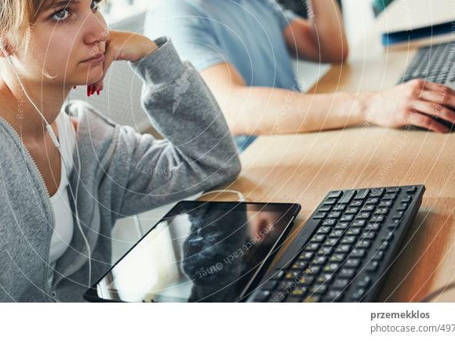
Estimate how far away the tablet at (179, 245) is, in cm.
50.8
